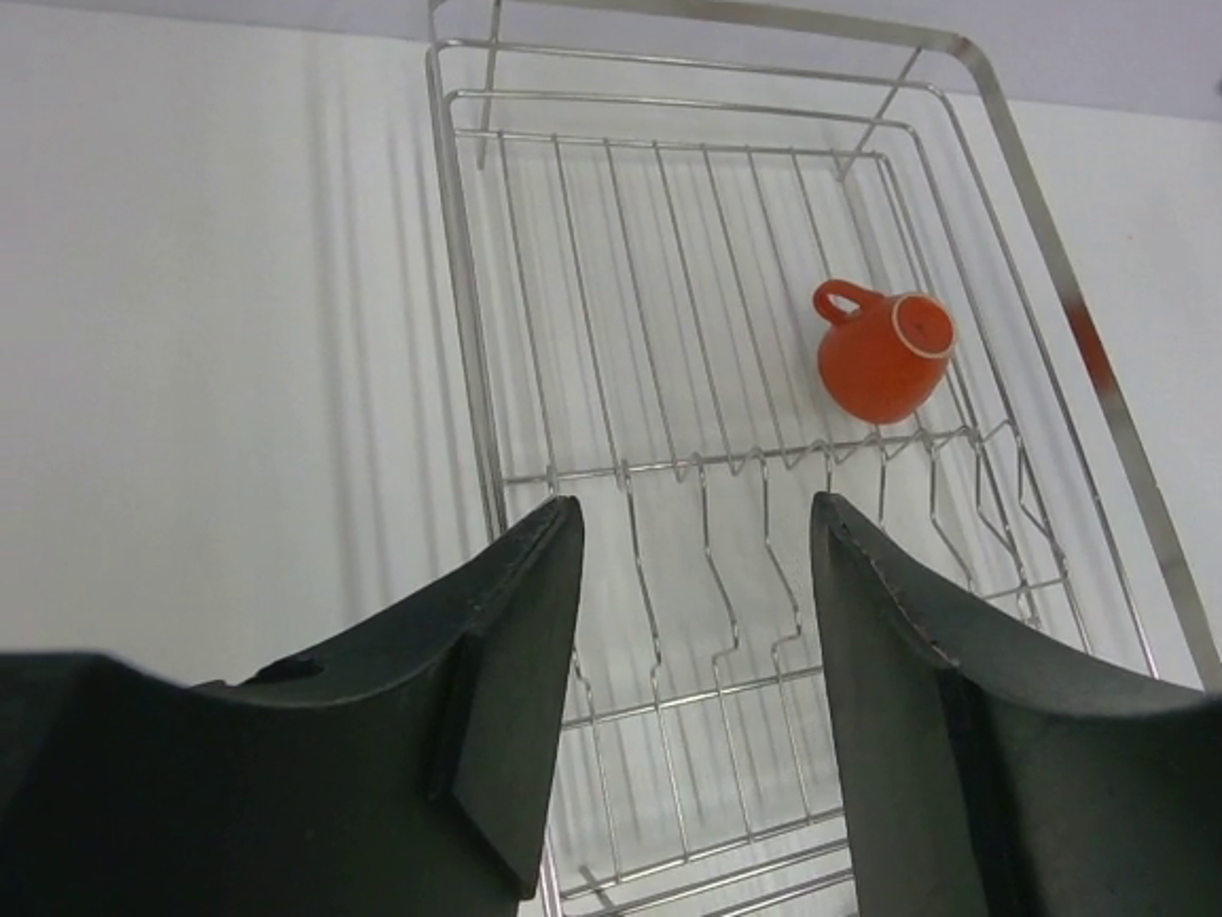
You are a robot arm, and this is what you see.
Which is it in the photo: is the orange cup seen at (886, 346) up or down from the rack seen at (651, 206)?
down
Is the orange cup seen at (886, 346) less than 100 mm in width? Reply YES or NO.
YES
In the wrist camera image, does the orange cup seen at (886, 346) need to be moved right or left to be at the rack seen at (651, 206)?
left
